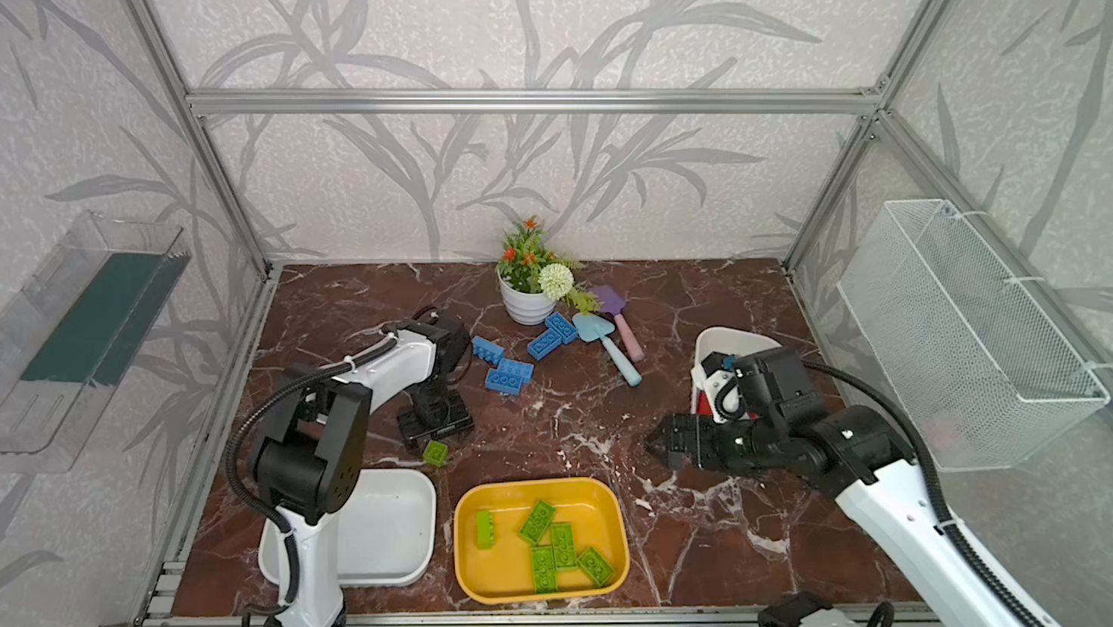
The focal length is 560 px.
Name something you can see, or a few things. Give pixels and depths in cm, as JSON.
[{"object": "green lego", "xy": [534, 525], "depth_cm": 85.1}, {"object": "green lego pair", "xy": [592, 562], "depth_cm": 81.5}, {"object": "potted flower plant", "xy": [534, 280], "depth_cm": 101.3}, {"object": "teal toy shovel", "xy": [590, 328], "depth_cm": 109.7}, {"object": "purple pink toy shovel", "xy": [610, 300], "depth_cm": 116.2}]
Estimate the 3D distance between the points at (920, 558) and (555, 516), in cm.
51.7
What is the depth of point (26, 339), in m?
0.666
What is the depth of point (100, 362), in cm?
61.5
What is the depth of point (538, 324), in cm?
111.6
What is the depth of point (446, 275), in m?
1.219
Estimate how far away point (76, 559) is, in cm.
75.0
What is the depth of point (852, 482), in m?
0.483
